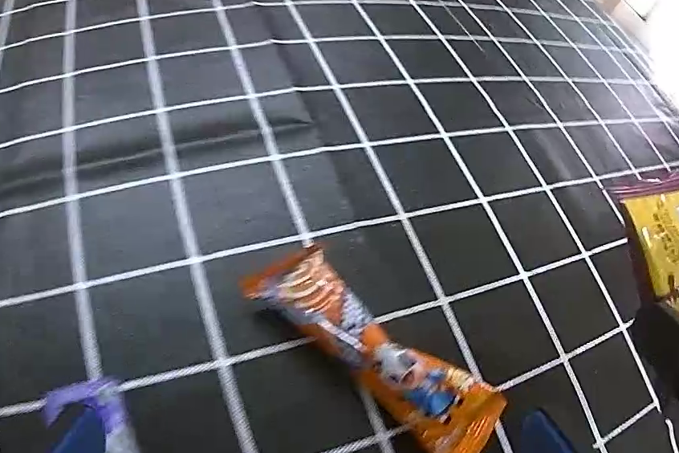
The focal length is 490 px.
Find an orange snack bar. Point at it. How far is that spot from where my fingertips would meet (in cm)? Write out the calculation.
Where the fingertips would meet: at (308, 390), depth ≈ 13.1 cm
Orange snack bar: at (452, 410), depth ≈ 18.5 cm
Ahead = object depth − fingertip depth = 18.5 − 13.1 = 5.4 cm
Right of the fingertips ≈ 5.7 cm
Down from the fingertips ≈ 2.4 cm
Straight-line distance = √(ahead² + right² + down²) = √(5.4² + 5.7² + 2.4²) = 8.2 cm
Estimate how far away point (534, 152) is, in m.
0.300
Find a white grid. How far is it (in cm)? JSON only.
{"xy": [224, 362], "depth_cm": 20.1}
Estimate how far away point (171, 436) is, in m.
0.182
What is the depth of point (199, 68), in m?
0.281
